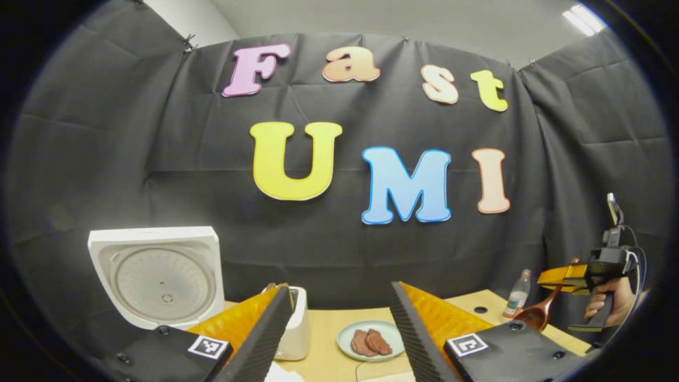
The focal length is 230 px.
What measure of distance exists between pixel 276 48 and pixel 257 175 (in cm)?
71.1

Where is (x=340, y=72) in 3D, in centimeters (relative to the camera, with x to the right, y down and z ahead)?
(0.7, -58.1, 85.1)

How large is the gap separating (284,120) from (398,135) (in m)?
0.452

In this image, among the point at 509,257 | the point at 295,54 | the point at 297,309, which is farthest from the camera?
the point at 295,54

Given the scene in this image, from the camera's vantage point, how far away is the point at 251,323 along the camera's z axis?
0.308ft

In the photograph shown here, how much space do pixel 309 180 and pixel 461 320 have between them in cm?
76.4

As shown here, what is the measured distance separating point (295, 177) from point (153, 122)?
0.766 meters

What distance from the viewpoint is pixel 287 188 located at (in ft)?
2.669

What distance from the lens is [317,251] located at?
810 millimetres

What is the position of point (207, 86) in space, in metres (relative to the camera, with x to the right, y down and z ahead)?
(-0.613, -0.550, 0.808)

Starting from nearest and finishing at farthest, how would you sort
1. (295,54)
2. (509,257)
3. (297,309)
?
(297,309) → (509,257) → (295,54)

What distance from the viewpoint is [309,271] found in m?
0.806

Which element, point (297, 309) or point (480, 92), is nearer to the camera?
point (297, 309)

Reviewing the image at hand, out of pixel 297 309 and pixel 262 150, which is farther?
pixel 262 150

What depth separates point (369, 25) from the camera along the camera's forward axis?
1670 millimetres

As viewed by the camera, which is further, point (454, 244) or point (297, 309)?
point (454, 244)

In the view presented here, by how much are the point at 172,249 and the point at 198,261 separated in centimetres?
6.2

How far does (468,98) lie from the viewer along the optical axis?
0.814 meters

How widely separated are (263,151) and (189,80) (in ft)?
2.069

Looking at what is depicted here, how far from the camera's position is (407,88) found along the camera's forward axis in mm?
818

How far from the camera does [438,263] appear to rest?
79.7 cm

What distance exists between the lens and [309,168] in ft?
2.741

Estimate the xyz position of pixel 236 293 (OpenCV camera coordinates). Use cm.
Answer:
(-43.4, 49.2, 78.4)
